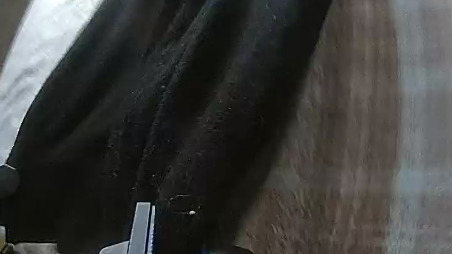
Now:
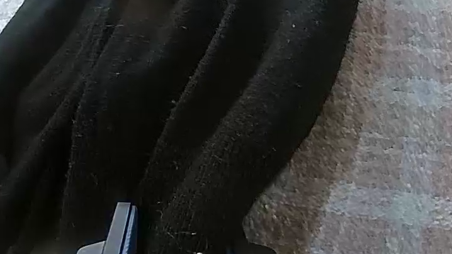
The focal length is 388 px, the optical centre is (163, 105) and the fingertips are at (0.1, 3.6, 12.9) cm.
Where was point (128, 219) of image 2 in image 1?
[149, 219]
